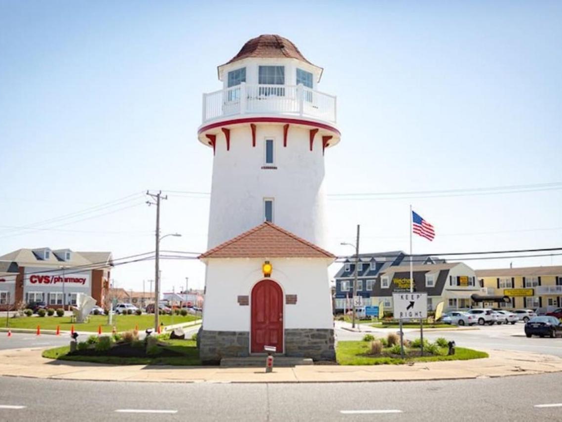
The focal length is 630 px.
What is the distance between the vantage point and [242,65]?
2632 centimetres

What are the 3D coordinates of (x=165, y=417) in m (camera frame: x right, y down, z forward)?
(-2.06, 3.67, 11.20)

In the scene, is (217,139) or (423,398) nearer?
(423,398)

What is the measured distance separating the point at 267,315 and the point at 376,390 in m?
7.21

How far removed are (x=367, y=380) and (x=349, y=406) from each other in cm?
445

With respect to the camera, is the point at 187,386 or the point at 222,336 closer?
the point at 187,386

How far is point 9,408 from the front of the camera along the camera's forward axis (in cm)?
1193

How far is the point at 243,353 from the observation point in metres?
21.1

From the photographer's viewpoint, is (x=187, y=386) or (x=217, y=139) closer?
(x=187, y=386)

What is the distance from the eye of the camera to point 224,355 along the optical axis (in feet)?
69.1

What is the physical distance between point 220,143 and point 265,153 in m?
2.28

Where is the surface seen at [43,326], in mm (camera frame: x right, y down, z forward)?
(-19150, 9293, 50631)

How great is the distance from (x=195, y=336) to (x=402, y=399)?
19353 millimetres

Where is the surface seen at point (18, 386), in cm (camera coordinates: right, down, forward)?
(-637, 426, 1522)

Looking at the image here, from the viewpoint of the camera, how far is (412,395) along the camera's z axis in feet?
45.6

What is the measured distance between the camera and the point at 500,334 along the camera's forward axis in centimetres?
4389

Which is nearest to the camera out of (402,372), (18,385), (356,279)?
(18,385)

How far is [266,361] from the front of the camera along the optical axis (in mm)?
20027

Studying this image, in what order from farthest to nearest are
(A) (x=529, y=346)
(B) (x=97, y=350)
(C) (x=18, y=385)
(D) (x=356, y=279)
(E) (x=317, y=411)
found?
(D) (x=356, y=279)
(A) (x=529, y=346)
(B) (x=97, y=350)
(C) (x=18, y=385)
(E) (x=317, y=411)

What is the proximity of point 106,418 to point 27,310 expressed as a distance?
193 feet

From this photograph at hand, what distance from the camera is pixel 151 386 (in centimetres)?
1548

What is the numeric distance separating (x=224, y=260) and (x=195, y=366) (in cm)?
362

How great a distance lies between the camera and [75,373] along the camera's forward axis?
1800 centimetres
